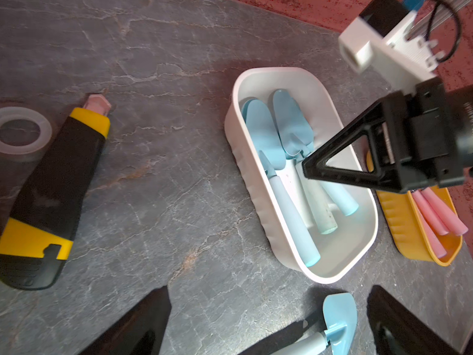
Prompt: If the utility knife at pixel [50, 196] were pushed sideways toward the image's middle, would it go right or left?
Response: right

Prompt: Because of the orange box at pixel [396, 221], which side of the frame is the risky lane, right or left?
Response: right

